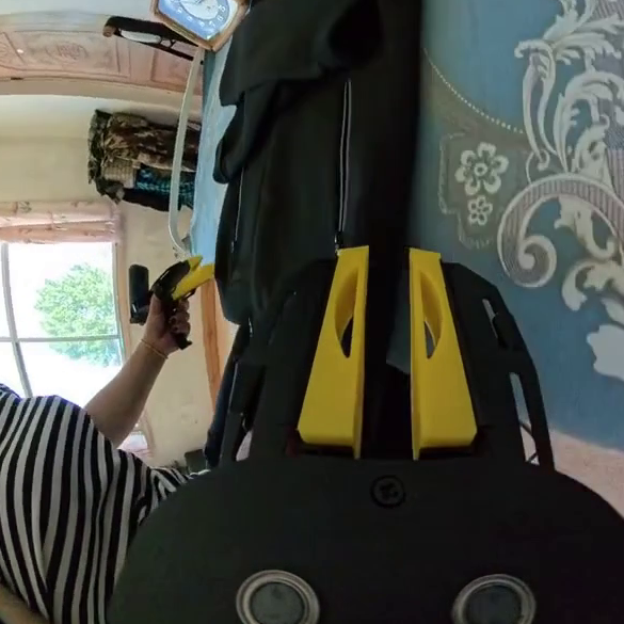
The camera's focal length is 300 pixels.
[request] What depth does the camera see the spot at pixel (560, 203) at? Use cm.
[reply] 10.5
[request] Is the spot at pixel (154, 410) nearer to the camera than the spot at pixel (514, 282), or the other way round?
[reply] spot at pixel (514, 282)
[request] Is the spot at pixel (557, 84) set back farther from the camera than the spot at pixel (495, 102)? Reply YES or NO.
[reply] NO
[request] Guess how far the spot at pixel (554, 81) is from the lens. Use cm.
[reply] 8.9
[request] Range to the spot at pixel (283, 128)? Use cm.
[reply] 35.1
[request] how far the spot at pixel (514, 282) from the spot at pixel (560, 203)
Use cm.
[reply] 4.9
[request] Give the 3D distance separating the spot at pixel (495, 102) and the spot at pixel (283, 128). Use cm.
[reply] 29.6
